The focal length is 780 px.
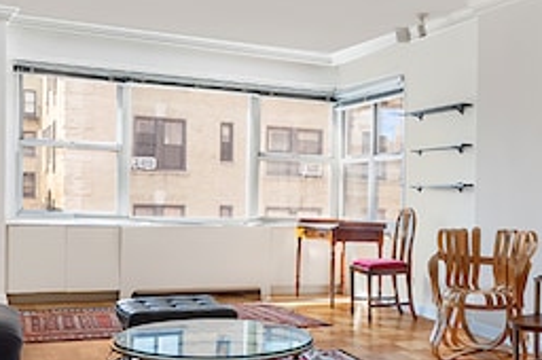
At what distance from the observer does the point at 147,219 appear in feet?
26.0

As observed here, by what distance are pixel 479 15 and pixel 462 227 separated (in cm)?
161

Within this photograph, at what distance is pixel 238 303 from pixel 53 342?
229 centimetres

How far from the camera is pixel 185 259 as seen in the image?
7664mm

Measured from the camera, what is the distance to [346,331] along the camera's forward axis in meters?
5.90

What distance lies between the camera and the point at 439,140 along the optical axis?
6.39m

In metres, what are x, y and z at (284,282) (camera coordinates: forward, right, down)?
(8.06, 0.16, 1.07)

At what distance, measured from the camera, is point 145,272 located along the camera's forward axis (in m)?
7.52

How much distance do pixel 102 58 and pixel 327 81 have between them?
7.58ft

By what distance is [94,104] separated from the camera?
7807mm

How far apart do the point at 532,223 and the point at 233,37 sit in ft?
11.3

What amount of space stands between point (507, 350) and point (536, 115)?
5.27ft

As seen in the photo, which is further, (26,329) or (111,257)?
(111,257)

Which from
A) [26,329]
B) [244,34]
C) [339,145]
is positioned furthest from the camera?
[339,145]

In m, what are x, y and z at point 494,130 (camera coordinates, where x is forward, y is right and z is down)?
(5.57, 1.63, -0.36)

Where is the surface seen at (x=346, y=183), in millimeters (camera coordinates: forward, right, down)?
(8403, 825, 39)

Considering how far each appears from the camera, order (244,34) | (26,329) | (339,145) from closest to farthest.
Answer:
(26,329)
(244,34)
(339,145)

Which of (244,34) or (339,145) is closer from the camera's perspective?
(244,34)

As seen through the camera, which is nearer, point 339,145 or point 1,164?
point 1,164

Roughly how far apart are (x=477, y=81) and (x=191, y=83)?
3.20m

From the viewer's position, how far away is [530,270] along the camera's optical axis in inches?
191

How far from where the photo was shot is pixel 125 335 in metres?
3.53

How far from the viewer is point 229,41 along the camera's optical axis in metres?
7.58
